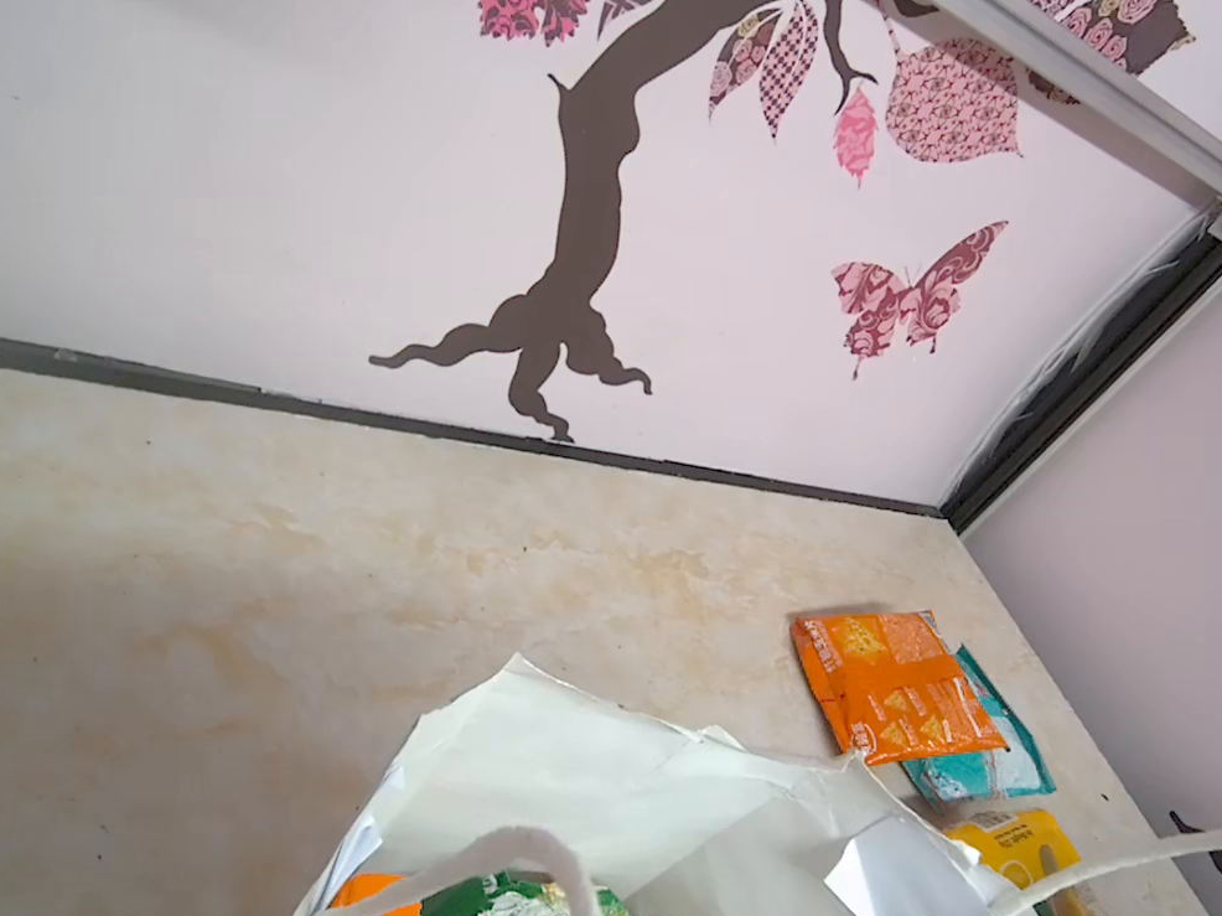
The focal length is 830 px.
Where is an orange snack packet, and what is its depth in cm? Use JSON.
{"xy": [886, 677], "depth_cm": 67.2}
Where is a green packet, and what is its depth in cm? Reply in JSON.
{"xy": [977, 775], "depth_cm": 66.5}
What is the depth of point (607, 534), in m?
0.677
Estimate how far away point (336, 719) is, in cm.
46.2
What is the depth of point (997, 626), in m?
0.880
